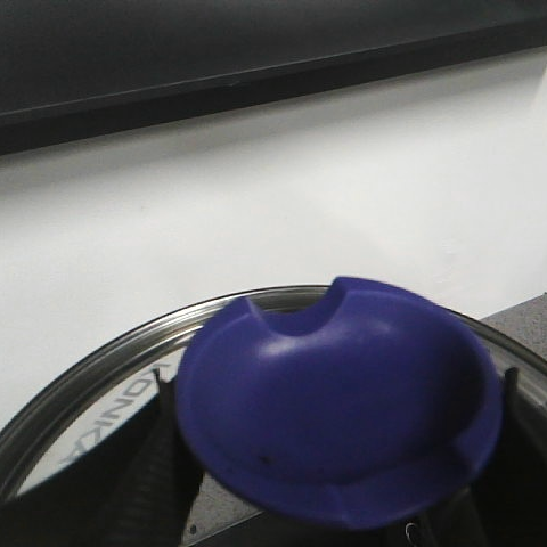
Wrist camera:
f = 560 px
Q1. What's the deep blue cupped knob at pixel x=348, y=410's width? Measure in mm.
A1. The deep blue cupped knob at pixel x=348, y=410: about 54 mm.

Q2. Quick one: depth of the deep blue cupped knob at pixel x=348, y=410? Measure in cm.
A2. It's 10.2 cm away.

